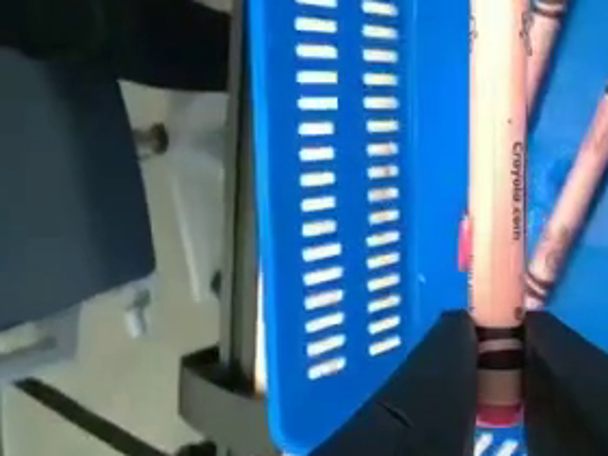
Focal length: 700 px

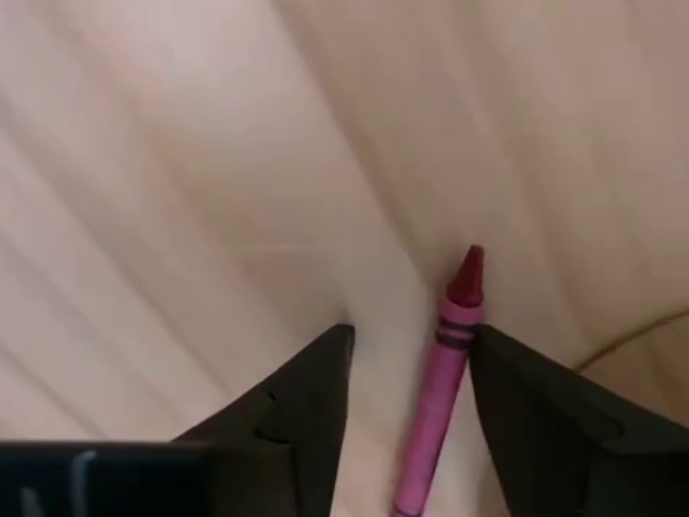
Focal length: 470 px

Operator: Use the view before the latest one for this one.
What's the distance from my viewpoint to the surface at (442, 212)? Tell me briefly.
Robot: 214 millimeters, roughly.
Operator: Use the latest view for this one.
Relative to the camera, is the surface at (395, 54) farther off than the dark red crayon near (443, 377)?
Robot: no
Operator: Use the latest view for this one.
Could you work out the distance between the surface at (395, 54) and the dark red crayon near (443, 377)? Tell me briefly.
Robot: Just about 67 millimeters.
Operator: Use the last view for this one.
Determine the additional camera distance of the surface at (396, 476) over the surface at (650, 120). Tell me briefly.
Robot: It's 42 millimeters deeper.
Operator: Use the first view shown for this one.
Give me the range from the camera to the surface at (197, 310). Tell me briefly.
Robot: The surface at (197, 310) sits about 1416 millimeters away.
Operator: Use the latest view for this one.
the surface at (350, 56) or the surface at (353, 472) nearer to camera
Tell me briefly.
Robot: It's the surface at (350, 56).
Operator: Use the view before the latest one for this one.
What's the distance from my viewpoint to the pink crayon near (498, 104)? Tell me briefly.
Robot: Approximately 96 millimeters.
